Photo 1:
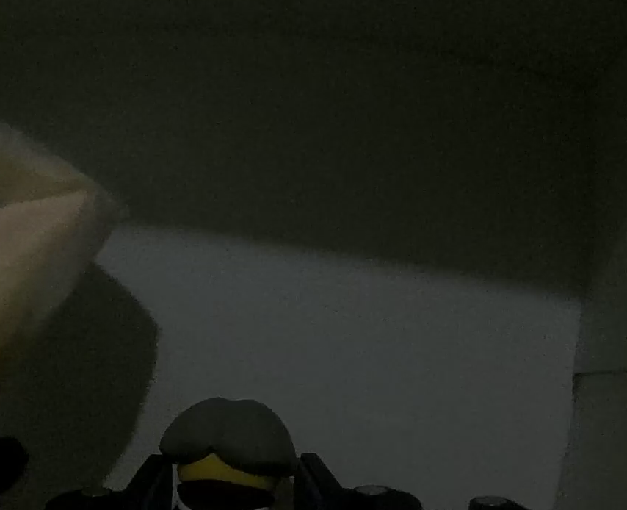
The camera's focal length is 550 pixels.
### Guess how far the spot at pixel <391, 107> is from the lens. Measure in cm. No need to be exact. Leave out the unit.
21

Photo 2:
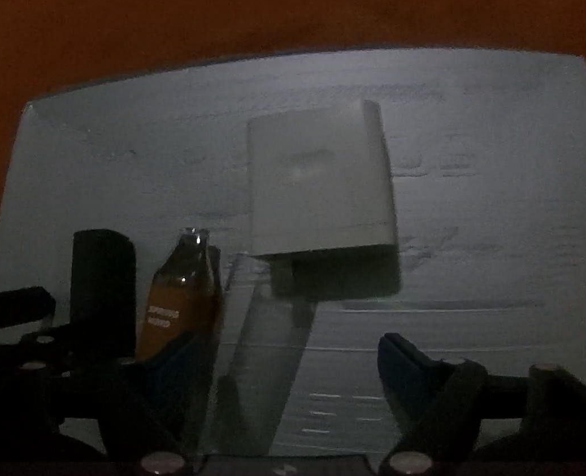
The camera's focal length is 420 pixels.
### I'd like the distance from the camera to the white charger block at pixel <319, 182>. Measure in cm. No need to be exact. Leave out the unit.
15

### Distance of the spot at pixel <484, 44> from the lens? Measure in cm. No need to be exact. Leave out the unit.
20

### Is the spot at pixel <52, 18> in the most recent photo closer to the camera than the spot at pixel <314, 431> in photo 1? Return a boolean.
False

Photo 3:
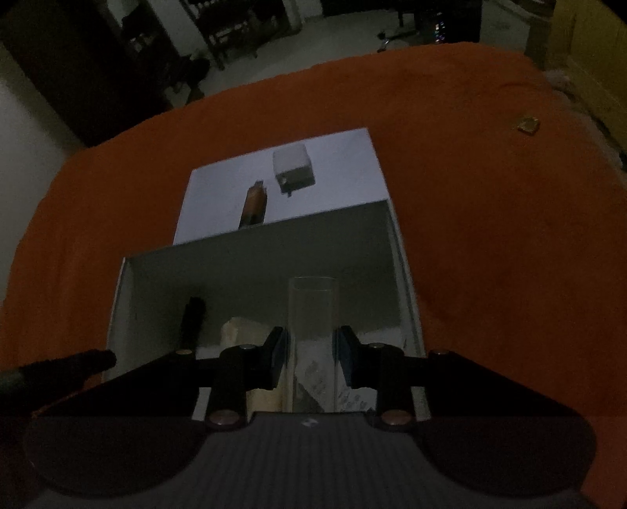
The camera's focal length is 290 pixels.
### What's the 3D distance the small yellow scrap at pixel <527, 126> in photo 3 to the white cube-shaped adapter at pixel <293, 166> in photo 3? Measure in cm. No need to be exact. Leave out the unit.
49

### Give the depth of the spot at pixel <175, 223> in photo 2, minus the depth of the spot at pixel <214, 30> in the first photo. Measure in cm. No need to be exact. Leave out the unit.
-3

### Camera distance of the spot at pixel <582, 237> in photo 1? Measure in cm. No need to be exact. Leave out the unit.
20

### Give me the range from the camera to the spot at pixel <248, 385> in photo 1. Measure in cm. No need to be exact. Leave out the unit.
19

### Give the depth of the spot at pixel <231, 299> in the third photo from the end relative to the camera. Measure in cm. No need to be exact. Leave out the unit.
20

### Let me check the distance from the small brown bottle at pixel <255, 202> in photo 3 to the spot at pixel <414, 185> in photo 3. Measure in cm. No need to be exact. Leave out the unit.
25

